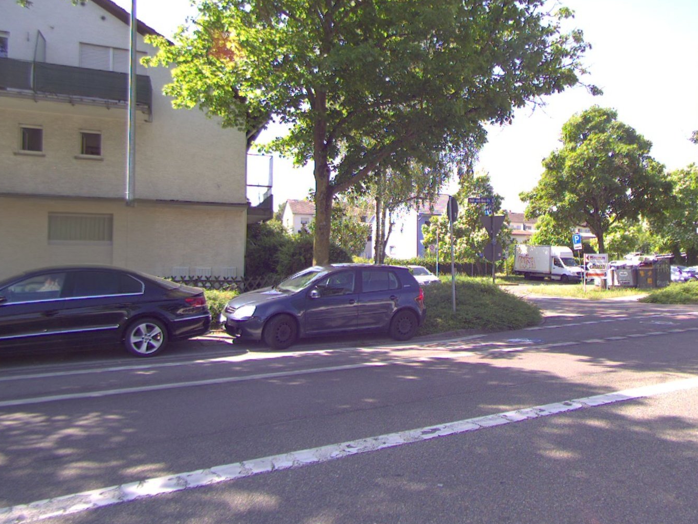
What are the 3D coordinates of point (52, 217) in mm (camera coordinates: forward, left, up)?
(17001, 9244, 1354)

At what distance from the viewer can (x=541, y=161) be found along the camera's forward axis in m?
27.1

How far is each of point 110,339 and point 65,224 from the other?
10.4m

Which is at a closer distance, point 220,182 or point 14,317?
point 14,317

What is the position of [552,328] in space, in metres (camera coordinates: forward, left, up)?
(11.27, -4.59, -1.43)

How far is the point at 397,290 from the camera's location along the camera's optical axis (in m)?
10.4

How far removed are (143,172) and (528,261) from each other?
3682 centimetres

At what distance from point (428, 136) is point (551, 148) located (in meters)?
17.9

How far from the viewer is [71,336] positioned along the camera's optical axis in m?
8.14

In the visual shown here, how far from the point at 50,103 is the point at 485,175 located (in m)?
36.7

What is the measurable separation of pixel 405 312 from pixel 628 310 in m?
8.06

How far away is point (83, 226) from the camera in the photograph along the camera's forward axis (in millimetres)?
17304

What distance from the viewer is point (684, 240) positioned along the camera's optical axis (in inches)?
2232

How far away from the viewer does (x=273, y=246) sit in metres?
19.2

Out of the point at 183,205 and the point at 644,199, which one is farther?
the point at 644,199

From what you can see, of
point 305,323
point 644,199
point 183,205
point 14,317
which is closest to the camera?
point 14,317

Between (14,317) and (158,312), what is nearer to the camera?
(14,317)

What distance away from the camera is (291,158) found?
1624 centimetres

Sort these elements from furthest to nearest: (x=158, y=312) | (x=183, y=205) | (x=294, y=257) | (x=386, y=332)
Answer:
(x=183, y=205) > (x=294, y=257) > (x=386, y=332) > (x=158, y=312)

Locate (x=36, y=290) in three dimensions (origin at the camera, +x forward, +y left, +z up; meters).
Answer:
(9.42, 5.35, -0.46)

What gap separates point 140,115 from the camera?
17.5 meters

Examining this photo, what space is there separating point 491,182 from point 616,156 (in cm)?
2117

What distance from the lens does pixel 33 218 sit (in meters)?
16.9
